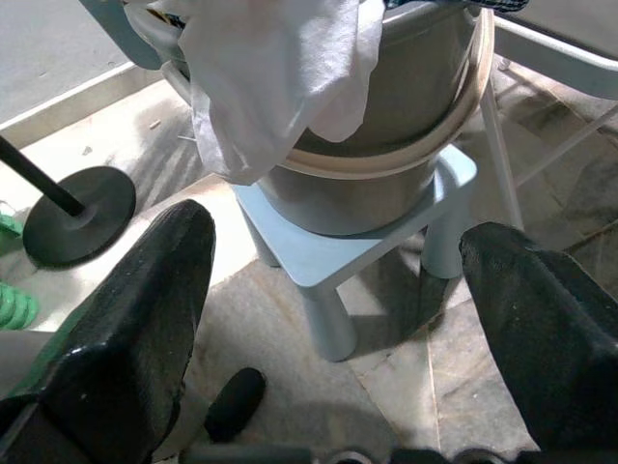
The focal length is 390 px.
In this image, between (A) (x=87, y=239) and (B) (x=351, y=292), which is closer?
(B) (x=351, y=292)

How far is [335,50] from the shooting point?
216 mm

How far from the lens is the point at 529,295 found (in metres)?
0.072

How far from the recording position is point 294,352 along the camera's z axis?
0.739 metres

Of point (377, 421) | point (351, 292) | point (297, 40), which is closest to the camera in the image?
point (297, 40)

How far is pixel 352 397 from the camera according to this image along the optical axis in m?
0.679

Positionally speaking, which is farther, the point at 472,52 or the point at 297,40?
the point at 472,52

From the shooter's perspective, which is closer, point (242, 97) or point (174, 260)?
point (174, 260)

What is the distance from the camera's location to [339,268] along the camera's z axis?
0.495 m

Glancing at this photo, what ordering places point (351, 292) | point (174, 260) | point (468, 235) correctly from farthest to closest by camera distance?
point (351, 292) > point (468, 235) > point (174, 260)

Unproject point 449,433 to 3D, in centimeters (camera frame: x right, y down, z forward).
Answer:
(23.4, 33.6, 62.3)

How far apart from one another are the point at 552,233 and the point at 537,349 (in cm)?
82.9

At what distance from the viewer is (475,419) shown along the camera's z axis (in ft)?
2.054

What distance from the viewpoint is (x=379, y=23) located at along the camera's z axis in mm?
229

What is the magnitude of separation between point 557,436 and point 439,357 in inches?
26.71

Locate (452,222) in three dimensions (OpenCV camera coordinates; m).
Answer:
(0.235, -0.005, 0.618)

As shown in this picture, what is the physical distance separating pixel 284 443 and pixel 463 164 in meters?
0.539

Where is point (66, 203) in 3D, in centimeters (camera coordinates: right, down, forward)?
(-60.7, -5.6, 98.6)

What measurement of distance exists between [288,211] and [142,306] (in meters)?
0.445

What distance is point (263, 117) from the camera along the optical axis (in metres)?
0.232

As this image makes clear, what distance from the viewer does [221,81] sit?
222mm

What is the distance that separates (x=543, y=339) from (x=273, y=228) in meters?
0.497

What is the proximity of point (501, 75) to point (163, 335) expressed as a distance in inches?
45.09
